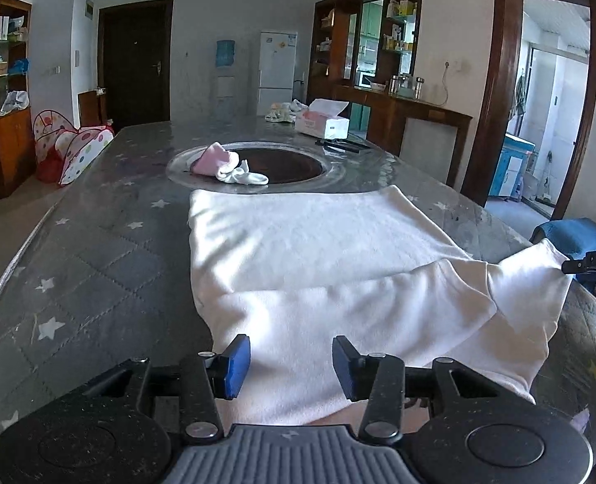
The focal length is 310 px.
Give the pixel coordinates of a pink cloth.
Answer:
(212,160)

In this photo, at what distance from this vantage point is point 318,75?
4.04 meters

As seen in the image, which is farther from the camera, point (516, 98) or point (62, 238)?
point (516, 98)

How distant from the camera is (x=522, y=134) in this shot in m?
2.88

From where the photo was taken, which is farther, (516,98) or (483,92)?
(516,98)

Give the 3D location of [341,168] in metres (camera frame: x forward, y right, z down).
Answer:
(0.539, 0.078, -0.132)

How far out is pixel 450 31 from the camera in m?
1.81

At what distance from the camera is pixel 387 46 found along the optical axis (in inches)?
103.94

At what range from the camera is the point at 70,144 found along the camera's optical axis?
227.8 centimetres

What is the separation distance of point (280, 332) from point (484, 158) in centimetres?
235.1

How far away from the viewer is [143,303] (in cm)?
21.2

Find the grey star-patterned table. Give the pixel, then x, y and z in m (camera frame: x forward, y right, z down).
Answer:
(94, 249), at (0.266, -0.209, 0.004)

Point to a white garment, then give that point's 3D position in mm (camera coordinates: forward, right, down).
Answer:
(309, 257), at (274, 11, 14)

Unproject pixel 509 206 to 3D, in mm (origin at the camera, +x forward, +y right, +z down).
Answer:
(2608, 2168, -411)

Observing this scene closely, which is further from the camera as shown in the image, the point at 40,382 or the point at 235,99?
the point at 235,99

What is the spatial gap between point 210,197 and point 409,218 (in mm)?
244

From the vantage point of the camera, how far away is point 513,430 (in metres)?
0.04

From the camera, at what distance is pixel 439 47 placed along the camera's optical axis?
196.7 centimetres

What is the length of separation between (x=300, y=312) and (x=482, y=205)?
98.88 inches

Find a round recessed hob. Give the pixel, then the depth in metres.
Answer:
(286, 166), 0.531 metres

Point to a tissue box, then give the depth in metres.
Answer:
[322, 120], 0.713 metres

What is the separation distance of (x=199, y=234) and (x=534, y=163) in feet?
13.49
